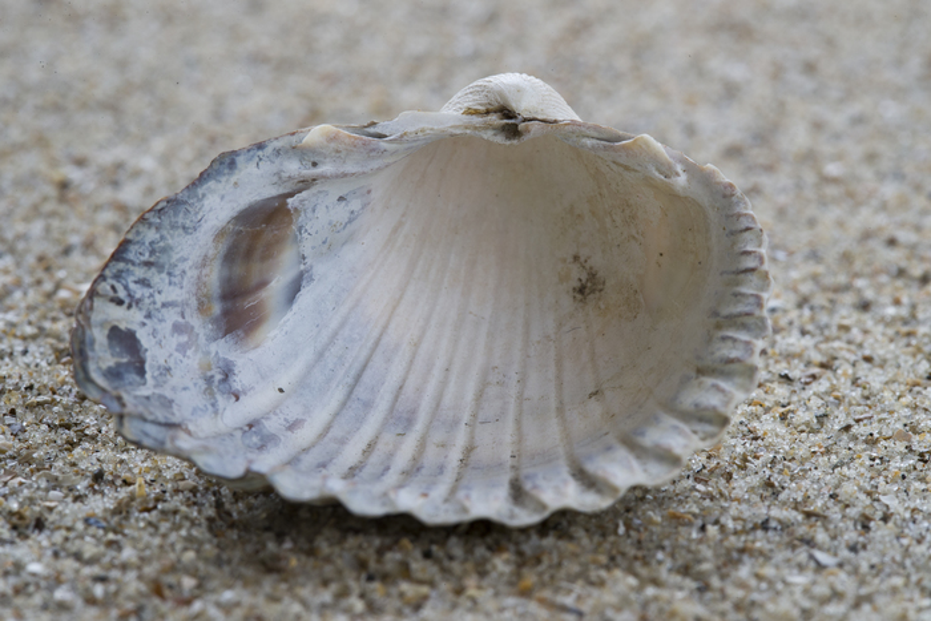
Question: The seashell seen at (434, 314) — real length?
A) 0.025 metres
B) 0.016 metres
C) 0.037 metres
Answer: C

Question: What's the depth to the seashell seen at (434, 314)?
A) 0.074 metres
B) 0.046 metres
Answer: A

